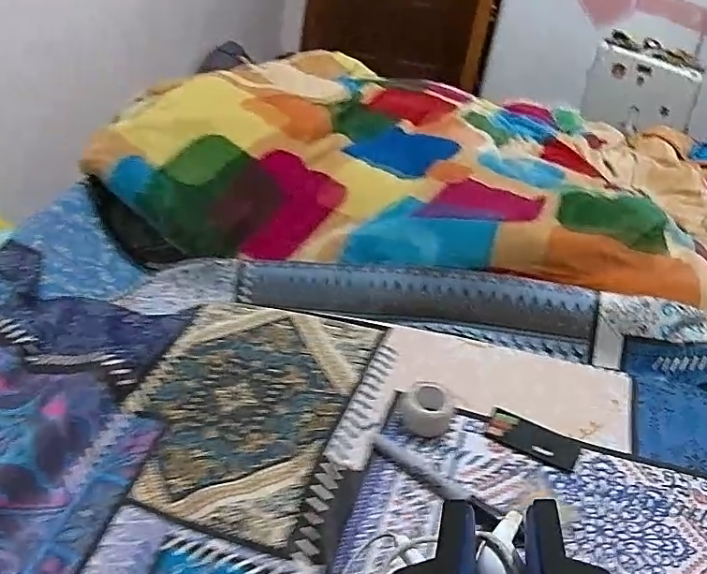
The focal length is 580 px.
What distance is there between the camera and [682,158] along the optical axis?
1.10 meters

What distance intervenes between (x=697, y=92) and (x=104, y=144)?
5.359 feet

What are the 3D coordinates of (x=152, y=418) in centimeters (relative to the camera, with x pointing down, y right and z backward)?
(9.0, -15.4, -40.6)

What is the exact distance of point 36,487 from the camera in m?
0.33

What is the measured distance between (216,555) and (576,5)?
2.07 m

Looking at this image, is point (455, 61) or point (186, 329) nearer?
point (186, 329)

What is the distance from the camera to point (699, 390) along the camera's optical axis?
0.46m

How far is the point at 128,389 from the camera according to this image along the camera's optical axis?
16.78 inches

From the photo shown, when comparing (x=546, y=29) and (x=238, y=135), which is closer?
(x=238, y=135)

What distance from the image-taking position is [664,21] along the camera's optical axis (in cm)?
172.2

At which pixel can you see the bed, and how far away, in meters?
[63, 418], 0.365 meters

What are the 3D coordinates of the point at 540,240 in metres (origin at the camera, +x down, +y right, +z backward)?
(-0.050, 0.188, -0.564)

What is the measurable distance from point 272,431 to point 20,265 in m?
0.38

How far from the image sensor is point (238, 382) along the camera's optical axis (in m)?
0.44

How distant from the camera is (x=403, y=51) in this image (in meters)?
2.63

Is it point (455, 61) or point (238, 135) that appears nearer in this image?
point (238, 135)

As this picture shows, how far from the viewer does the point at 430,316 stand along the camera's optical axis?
0.58 meters

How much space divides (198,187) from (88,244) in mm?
161
